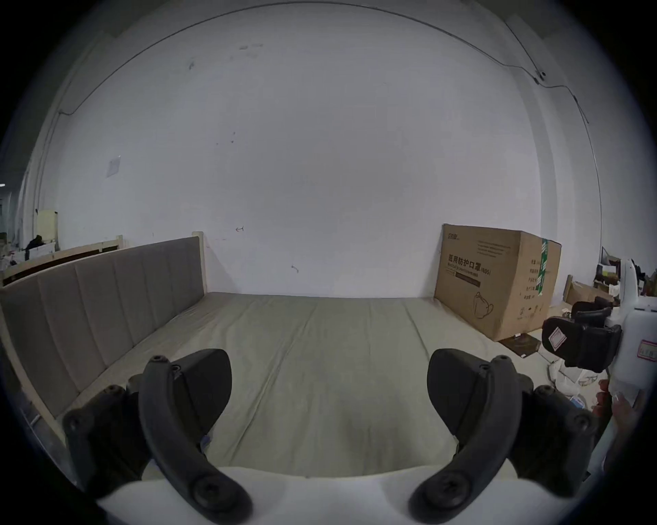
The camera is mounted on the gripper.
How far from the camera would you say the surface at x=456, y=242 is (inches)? Approximately 39.1 inches.
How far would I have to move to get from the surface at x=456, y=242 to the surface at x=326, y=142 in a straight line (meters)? Estimated: 0.961 meters.
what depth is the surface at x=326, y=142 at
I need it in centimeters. It's 97.7 centimeters away.
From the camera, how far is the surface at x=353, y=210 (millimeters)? It's roughly 1069 millimeters from the lens.
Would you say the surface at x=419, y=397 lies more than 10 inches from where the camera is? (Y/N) Y.
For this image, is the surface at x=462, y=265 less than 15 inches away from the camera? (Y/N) N.
